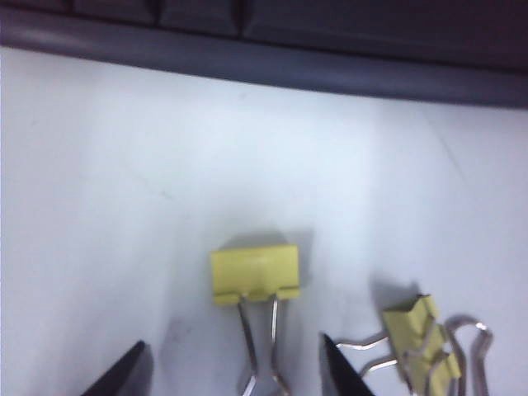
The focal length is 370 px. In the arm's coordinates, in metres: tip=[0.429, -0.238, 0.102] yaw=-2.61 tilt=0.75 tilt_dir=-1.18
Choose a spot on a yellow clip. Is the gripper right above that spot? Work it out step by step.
Yellow clip: at (255, 274)
Spot straight below the gripper: (232, 341)
Offset right in the picture ≈ 0.005 m
Offset up in the picture ≈ 0.018 m
Picture right, in the arm's axes = (cos(yaw), sin(yaw)) = (cos(-2.61), sin(-2.61)) = (-0.862, -0.507)
Picture up, in the arm's axes = (-sin(yaw), cos(yaw)) = (0.507, -0.862)
Move = offset right × picture right + offset up × picture up = 0.005 × (-0.862, -0.507) + 0.018 × (0.507, -0.862) = (0.005, -0.018) m
Goal = tip + move = (0.429, -0.238) + (0.005, -0.018) = (0.434, -0.256) m
Length of the move = √(0.005² + (-0.018)²) = 0.019 m
Lined up (within 0.02 m)? 0.019 < 0.02, so yes
